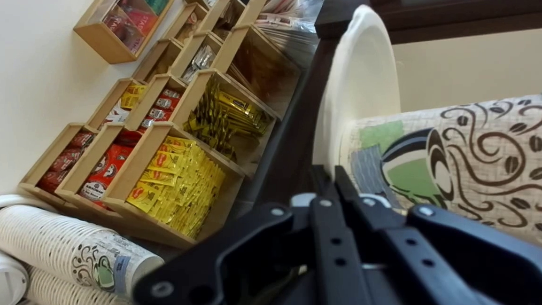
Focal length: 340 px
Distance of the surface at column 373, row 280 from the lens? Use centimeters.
The camera is 9.1cm from the surface at column 373, row 280.
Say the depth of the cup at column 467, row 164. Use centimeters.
The cup at column 467, row 164 sits about 17.8cm away.
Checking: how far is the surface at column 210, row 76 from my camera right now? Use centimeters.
Looks like 68.0cm.
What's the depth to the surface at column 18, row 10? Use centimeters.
I'd say 65.0cm.
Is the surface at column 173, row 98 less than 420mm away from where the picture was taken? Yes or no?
no
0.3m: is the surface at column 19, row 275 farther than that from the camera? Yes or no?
yes
